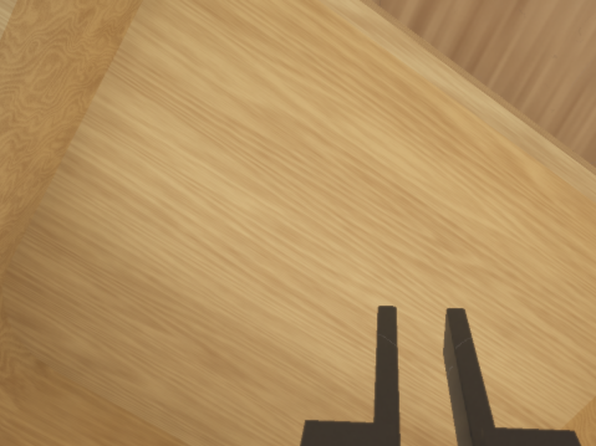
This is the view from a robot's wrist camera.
From where this photo was taken, how far away is the bin near [274, 231]? A rough figure will do. Tell me briefly.
Somewhere near 263 millimetres.

Move the end effector until it points at the spot at [47, 21] — how far in each direction, sideways and vertical? A rough figure will do. Use a full sentence.
Move 111 millimetres left and 70 millimetres up to align with the spot at [47, 21].

Tell me whether the jaws would still fall short of the spot at [47, 21] once pushed 23 millimetres along their axis. Write 1 for yes and 0 for no.
1

The bin near [274, 231] — left of the gripper or not? Write 1 for yes and 0 for no.
1

